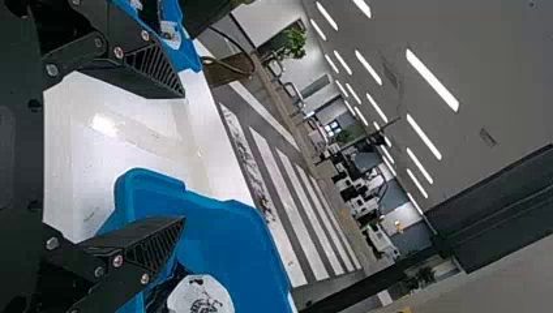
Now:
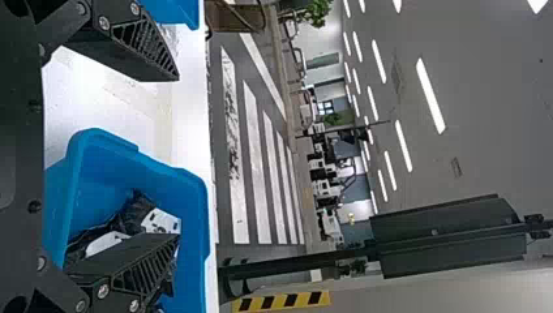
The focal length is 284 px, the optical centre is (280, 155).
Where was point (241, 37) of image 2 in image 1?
[235, 89]
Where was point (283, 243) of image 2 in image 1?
[340, 273]
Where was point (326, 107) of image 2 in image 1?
[333, 127]
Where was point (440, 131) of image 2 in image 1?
[455, 109]
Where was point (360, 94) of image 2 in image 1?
[361, 104]
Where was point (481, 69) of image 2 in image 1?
[472, 36]
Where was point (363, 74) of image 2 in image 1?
[357, 85]
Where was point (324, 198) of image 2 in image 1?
[363, 215]
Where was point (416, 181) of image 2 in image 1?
[451, 167]
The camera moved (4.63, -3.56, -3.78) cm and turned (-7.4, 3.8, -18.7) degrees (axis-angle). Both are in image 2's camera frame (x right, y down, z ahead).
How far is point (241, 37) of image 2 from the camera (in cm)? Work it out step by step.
Same point in image 1: (235, 89)
Lens distortion: small
Without the rotation = (235, 89) rotated by (7.4, -3.8, 18.7) degrees = (245, 34)
Disparity in x = 245 - 241 = 4 px, too small to triangulate
Estimated depth ≈ 443.8 cm
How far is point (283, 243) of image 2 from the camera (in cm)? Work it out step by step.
Same point in image 1: (340, 273)
Lens distortion: small
Without the rotation = (340, 273) rotated by (7.4, -3.8, 18.7) degrees = (286, 241)
Disparity in x = 286 - 283 = 3 px, too small to triangulate
Estimated depth ≈ 437.7 cm
